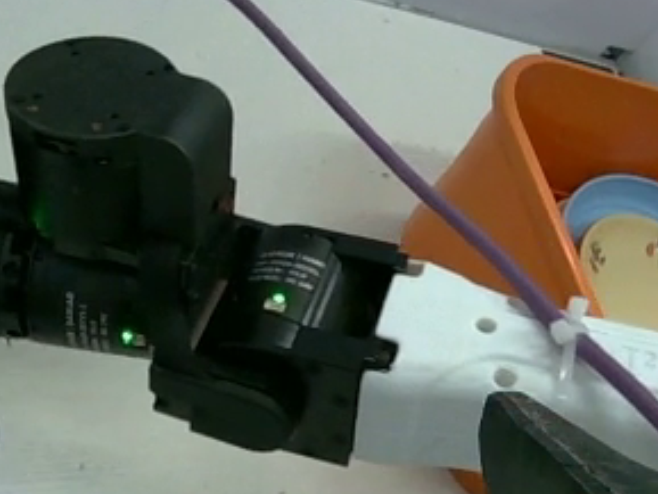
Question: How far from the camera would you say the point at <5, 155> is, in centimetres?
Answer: 54.4

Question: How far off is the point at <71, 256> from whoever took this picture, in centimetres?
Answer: 31.2

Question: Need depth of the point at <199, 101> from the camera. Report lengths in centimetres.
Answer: 28.5

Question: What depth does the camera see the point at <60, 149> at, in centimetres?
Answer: 26.9

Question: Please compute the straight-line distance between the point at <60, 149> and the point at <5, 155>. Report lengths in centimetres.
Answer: 30.1

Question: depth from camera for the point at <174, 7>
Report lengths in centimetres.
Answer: 71.2

